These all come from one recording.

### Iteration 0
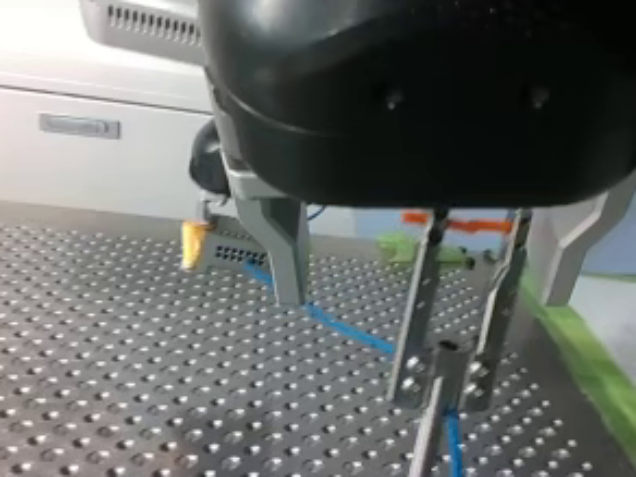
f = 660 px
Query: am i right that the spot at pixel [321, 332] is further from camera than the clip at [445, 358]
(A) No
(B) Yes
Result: (B) Yes
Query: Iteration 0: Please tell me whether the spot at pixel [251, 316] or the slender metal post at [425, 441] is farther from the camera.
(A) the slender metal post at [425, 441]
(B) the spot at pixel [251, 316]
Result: (B) the spot at pixel [251, 316]
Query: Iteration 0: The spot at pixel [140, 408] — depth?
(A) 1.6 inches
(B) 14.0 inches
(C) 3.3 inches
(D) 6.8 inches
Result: (B) 14.0 inches

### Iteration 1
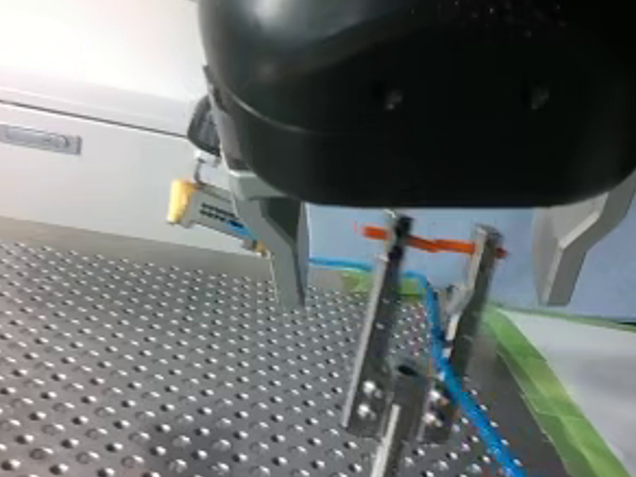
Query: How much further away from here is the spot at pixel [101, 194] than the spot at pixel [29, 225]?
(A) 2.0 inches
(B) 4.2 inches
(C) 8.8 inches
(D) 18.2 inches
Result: (D) 18.2 inches
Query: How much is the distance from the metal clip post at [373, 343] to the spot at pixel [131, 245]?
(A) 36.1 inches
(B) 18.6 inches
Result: (B) 18.6 inches
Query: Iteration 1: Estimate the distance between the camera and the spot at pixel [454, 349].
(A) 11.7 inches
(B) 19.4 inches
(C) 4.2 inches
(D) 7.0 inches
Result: (D) 7.0 inches
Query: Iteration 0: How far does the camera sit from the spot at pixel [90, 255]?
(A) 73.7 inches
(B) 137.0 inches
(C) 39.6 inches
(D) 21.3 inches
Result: (D) 21.3 inches
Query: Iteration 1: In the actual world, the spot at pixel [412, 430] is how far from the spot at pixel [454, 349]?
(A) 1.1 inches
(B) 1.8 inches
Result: (A) 1.1 inches
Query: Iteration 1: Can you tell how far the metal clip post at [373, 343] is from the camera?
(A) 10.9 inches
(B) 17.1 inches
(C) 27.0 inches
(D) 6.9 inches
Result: (D) 6.9 inches
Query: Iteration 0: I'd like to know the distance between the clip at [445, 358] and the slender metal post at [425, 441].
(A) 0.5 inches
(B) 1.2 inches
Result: (B) 1.2 inches
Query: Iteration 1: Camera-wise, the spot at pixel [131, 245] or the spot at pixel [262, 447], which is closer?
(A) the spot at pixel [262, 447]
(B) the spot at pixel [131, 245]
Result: (A) the spot at pixel [262, 447]
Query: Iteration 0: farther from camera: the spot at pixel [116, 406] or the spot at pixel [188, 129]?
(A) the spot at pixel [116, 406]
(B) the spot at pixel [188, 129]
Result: (B) the spot at pixel [188, 129]
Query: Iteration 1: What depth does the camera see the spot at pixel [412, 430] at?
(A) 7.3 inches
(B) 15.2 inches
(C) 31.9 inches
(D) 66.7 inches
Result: (A) 7.3 inches
